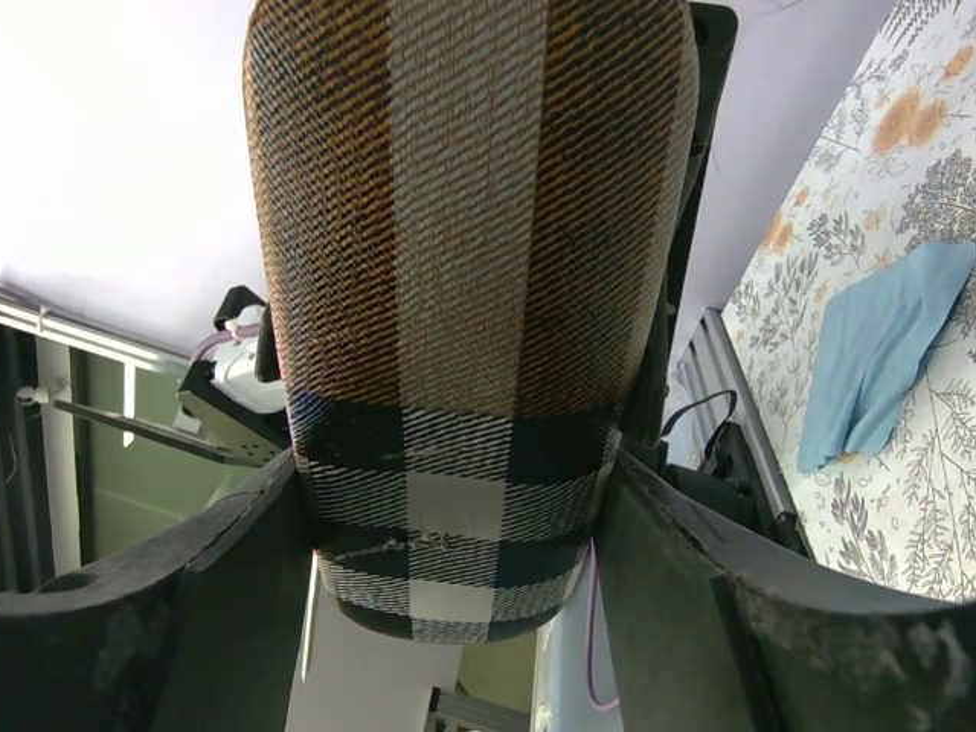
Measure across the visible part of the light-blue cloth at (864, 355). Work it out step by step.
Physical span ≈ 15.5 cm
Edge pixels: (808, 472), (918, 247)
Apparent span = √((918 - 808)² + (472 - 247)²) = 250 px
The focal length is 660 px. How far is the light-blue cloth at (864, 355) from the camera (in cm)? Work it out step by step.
Distance = focal length × physical span / apparent span = 660 × 15.5 / 250 = 40.9 cm
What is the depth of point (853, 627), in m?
0.049
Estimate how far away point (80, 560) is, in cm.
355.7
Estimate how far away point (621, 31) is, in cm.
7.8
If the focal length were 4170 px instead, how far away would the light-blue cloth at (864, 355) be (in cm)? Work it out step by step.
Distance = focal length × physical span / apparent span = 4170 × 15.5 / 250 = 258.5 cm
